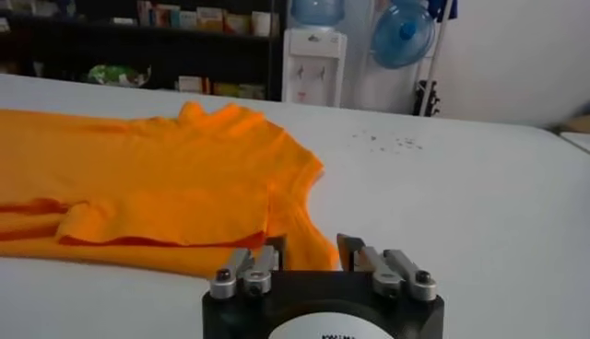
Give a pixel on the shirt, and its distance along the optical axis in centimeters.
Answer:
(156, 174), 33.4 centimeters

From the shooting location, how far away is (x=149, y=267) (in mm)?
220

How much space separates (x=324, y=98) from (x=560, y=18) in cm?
129.3

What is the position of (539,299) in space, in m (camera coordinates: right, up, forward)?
(0.172, -0.092, 0.214)

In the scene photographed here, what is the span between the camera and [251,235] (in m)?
0.269

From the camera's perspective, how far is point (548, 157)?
44.9cm

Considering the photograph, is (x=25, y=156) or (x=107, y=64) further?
(x=107, y=64)

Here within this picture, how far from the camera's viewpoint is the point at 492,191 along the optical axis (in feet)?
1.141

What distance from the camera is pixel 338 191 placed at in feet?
1.079

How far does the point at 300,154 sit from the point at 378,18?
4.264 feet

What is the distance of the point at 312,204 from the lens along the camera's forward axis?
0.302 m

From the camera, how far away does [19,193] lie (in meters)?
0.281

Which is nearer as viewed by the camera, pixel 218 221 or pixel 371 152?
pixel 218 221

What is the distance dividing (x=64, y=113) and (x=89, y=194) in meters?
0.287

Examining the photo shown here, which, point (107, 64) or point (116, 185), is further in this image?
point (107, 64)

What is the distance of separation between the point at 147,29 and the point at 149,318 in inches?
71.05

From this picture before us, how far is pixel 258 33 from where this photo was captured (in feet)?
5.049

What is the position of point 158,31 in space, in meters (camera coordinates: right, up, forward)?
(-0.836, 0.827, 1.785)
